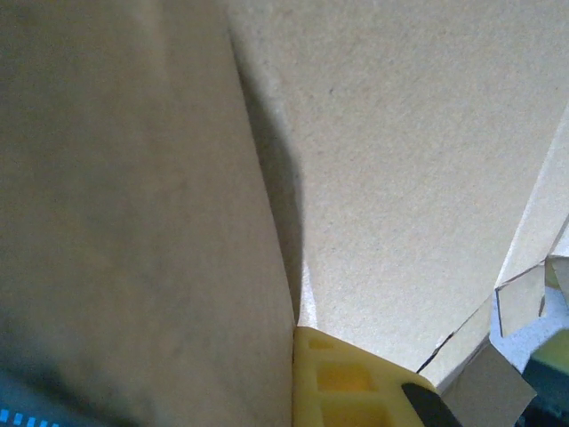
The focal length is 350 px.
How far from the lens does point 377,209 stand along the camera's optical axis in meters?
0.111

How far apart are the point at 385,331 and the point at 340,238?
0.255 feet

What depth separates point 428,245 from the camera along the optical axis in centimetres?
14.4

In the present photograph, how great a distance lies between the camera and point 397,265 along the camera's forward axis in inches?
5.39

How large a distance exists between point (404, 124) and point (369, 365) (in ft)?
0.213

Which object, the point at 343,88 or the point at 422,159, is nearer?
the point at 343,88

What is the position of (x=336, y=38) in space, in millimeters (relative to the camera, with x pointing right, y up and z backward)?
(11, 37, -72)

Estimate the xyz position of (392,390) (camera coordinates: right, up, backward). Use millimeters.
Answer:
(19, -30, -60)

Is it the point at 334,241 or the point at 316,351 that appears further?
the point at 334,241

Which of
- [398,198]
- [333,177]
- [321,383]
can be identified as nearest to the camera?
[321,383]

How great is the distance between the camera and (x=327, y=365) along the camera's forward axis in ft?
0.232

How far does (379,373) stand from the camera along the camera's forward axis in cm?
6.6

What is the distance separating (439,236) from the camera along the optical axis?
0.472 feet

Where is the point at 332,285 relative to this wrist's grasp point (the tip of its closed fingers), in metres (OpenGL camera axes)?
(0.014, 0.012, -0.024)

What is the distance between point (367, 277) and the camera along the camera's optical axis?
12.8cm

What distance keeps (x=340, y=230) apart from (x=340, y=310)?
3.9 centimetres

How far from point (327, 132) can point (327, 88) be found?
1.1 cm

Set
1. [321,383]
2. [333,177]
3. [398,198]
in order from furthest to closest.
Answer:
[398,198] > [333,177] > [321,383]

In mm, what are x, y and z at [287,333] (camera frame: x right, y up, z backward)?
(0, -28, -83)

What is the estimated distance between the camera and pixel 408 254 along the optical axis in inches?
5.40

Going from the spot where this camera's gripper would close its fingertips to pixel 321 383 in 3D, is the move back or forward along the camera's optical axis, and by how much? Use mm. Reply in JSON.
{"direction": "back", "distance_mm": 22}

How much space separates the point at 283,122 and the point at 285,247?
36mm

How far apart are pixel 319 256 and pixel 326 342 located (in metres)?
0.030

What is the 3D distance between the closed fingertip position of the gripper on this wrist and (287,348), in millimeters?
19

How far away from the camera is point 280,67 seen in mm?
69

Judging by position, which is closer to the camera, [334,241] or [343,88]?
[343,88]
